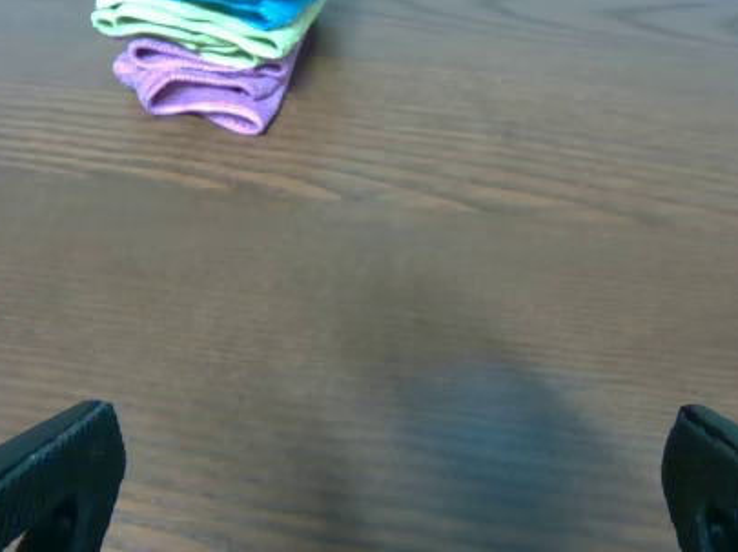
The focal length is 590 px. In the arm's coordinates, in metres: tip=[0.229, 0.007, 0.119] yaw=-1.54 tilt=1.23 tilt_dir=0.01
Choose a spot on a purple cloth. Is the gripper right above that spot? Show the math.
Purple cloth: at (184, 86)
Going straight down, the gripper lands: below the picture
Error right in the picture: about -0.115 m
Error up in the picture: about 0.262 m
Picture right, in the arm's axes = (cos(yaw), sin(yaw)) = (cos(-1.54), sin(-1.54)) = (0.031, -1.000)
Picture up, in the arm's axes = (-sin(yaw), cos(yaw)) = (1.000, 0.031)
Move = error right * picture right + error up * picture up = -0.115 * (0.031, -1.000) + 0.262 * (1.000, 0.031) = (0.258, 0.123) m
Goal = tip + move = (0.229, 0.007) + (0.258, 0.123) = (0.487, 0.130) m
Distance to move = sqrt(0.258^2 + 0.123^2) = 0.286 m
Lined up (within 0.02 m)? 0.286 >= 0.02, so no
